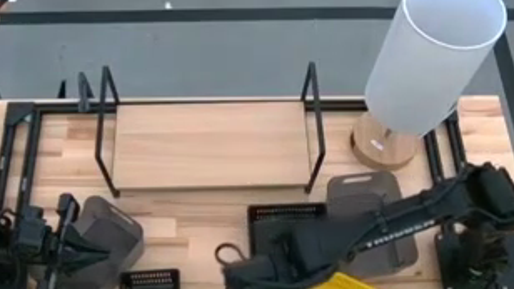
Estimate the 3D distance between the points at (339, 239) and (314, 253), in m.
0.036
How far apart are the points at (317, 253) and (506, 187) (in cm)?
25.6
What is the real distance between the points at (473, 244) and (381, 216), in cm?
32.9
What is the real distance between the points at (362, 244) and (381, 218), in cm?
4.1
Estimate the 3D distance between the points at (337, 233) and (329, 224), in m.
0.015
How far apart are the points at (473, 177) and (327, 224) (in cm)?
21.2
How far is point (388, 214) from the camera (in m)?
0.665
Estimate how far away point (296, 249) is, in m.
0.684
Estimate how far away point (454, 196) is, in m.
0.644
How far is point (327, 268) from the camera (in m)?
0.669
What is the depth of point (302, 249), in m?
0.677
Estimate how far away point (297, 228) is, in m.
0.689
